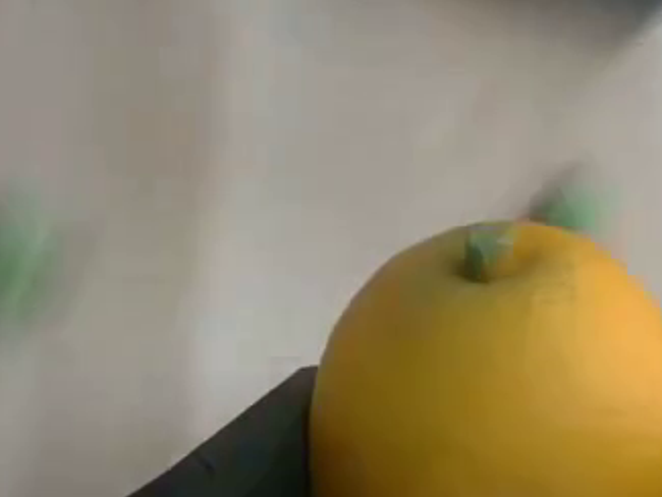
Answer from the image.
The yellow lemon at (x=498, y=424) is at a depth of 7 cm.
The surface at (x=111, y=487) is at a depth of 22 cm.
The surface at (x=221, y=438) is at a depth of 8 cm.
